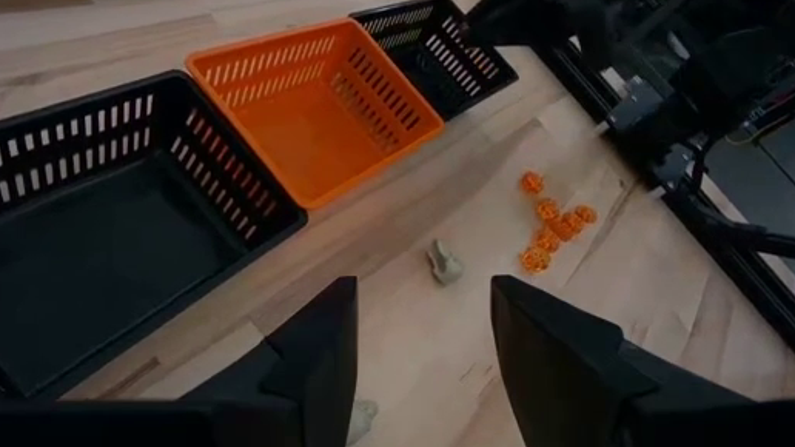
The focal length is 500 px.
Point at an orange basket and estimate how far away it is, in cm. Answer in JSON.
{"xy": [307, 85], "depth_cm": 39.3}
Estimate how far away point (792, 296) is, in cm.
66.0
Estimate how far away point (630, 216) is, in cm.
57.4
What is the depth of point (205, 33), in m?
0.375
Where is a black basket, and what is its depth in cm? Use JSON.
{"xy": [83, 210], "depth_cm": 26.5}
